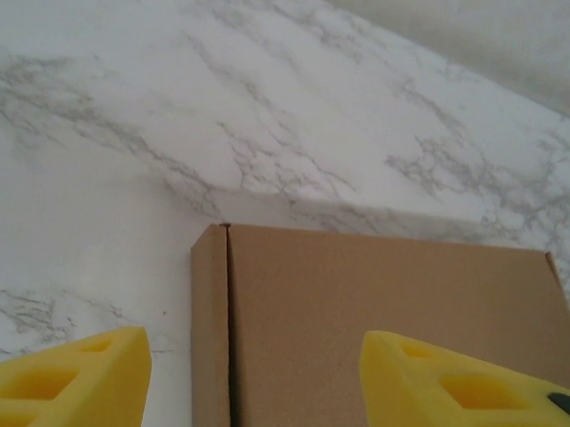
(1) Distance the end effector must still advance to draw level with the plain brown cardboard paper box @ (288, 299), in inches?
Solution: 3.5 in
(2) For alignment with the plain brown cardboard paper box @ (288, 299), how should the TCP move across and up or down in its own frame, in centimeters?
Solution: right 1.6 cm, down 5.9 cm
